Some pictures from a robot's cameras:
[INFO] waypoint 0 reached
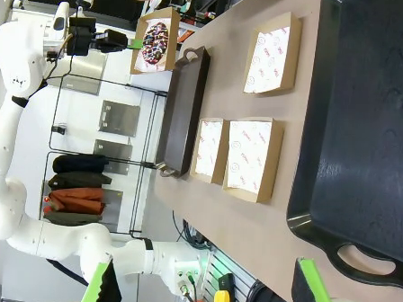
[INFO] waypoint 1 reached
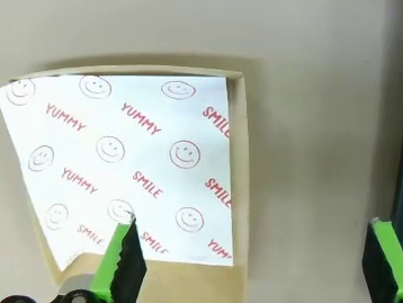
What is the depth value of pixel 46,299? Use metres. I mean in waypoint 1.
0.309

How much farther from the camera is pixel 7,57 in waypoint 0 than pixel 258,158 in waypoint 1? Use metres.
0.382

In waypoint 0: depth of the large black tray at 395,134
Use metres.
0.330

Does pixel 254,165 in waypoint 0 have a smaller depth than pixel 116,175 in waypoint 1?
No.

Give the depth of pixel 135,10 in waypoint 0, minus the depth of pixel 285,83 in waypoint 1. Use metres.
3.873

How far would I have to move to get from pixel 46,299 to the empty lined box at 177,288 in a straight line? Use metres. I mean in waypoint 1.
0.130

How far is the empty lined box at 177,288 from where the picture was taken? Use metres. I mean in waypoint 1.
0.255

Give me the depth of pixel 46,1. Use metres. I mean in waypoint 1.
0.219

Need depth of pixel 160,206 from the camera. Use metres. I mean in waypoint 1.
0.252

